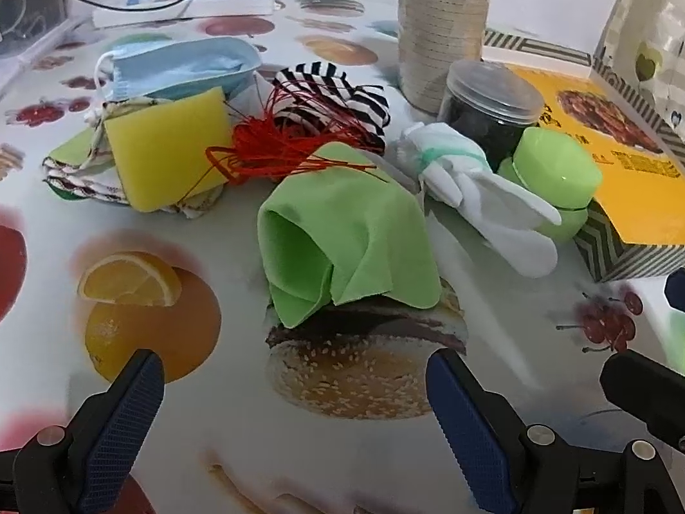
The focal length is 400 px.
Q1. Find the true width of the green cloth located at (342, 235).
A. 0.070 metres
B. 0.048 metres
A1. A. 0.070 metres

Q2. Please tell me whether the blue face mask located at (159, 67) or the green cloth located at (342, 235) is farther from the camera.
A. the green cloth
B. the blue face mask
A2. B. the blue face mask

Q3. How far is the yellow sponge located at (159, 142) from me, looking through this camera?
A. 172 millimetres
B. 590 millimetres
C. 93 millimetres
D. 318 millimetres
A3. A. 172 millimetres

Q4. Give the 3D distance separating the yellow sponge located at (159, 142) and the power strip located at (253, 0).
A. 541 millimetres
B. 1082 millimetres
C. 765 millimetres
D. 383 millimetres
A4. D. 383 millimetres

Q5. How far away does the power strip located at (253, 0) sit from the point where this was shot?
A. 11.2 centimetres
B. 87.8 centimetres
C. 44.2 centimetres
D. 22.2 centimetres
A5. C. 44.2 centimetres

